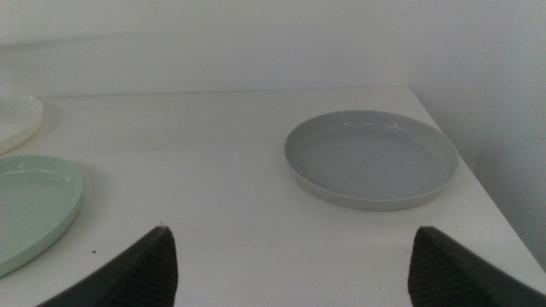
> After a horizontal flip of this frame, like a selfie preview, where would the grey bowl seen at 370,158 appear: left or right?
left
> If you had to point to where the grey bowl seen at 370,158 isn't, would you point right or left of centre?
left
